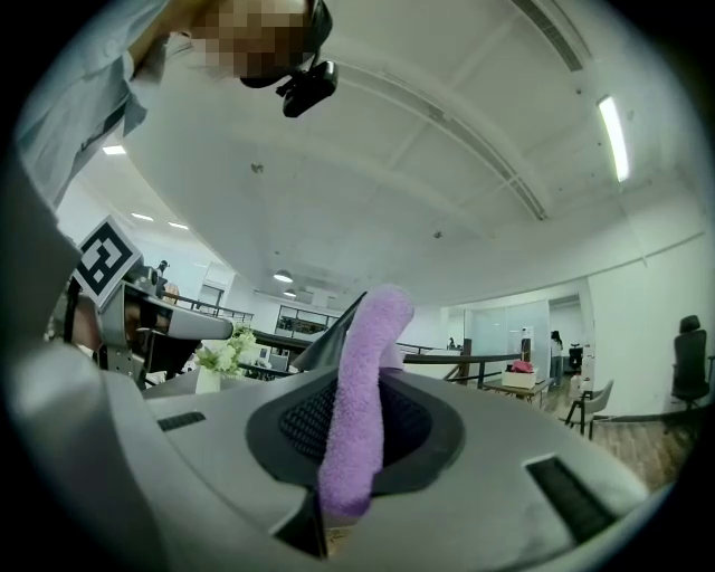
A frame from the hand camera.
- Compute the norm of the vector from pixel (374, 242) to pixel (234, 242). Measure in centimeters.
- Looks like 360.3 cm.
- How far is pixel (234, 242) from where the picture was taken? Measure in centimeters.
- 349.6 cm or so.
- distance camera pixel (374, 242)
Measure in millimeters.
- It's roughly 4398 mm from the lens.
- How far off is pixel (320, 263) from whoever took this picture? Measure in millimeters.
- 5785 mm, roughly.
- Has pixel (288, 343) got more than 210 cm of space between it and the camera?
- Nope.
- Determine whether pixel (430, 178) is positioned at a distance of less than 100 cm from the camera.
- Nope.
